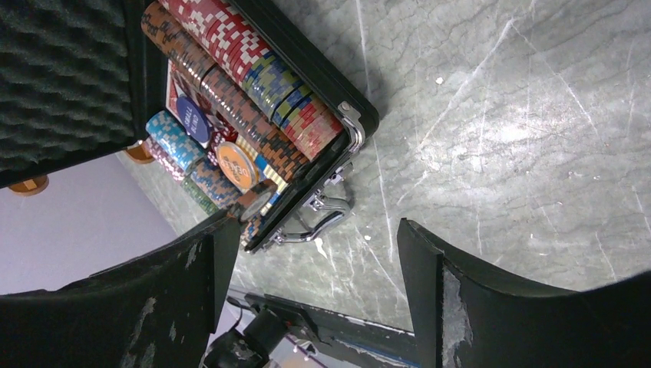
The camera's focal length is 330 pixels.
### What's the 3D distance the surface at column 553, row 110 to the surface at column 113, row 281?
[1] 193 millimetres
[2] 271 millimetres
[1]

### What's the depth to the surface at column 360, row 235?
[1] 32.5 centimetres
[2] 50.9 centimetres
[1]

